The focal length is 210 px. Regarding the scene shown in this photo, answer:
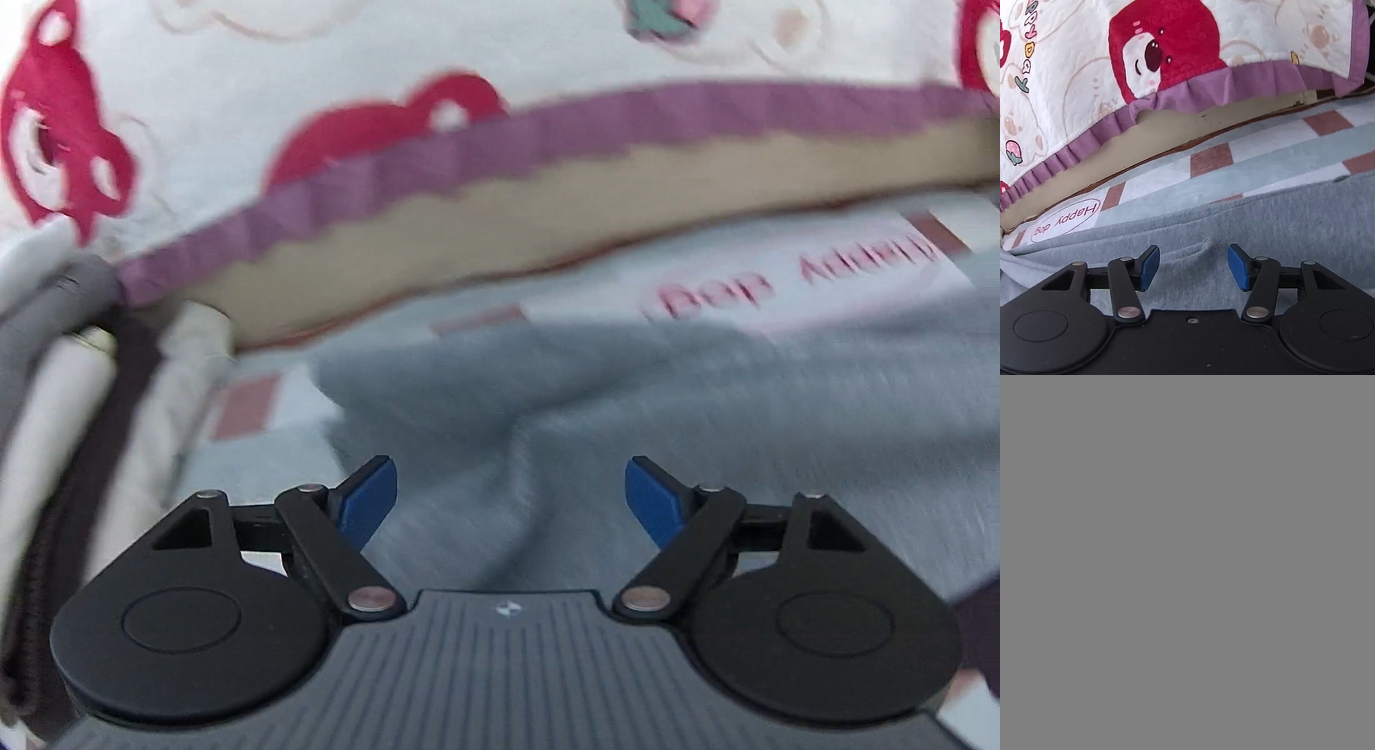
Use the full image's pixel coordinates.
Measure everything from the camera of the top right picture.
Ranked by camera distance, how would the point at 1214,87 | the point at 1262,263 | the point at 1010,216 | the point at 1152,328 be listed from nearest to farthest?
the point at 1152,328
the point at 1262,263
the point at 1214,87
the point at 1010,216

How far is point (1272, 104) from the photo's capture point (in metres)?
0.344

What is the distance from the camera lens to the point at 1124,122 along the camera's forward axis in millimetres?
370

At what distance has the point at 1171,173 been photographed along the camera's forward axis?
35.4cm

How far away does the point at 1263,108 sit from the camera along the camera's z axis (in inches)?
13.80

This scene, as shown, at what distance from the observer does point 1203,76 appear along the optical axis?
0.237 metres

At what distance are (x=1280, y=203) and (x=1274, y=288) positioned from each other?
12.6 centimetres

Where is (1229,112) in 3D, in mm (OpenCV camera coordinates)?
(73, -133, 361)

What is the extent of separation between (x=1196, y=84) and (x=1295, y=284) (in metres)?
0.240

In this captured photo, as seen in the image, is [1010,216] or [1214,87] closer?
[1214,87]

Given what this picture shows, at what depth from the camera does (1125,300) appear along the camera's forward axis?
61 mm

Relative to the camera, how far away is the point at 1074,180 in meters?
0.463

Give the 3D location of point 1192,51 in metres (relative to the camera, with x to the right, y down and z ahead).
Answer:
(0.005, -0.168, 0.231)

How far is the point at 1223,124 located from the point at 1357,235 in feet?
0.990

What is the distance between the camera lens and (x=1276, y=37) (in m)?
0.218

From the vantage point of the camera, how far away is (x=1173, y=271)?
7.18 inches

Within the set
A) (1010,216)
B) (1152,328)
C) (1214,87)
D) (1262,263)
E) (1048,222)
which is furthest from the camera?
(1010,216)

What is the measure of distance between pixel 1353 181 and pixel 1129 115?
1.127 feet

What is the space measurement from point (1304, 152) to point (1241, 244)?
0.163 meters

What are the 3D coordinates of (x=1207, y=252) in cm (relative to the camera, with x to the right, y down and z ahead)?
(1.8, 5.8, 18.7)

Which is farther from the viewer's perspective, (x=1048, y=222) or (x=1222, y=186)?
(x=1048, y=222)

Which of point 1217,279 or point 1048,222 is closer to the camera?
point 1217,279

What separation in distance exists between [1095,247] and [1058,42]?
0.349 m
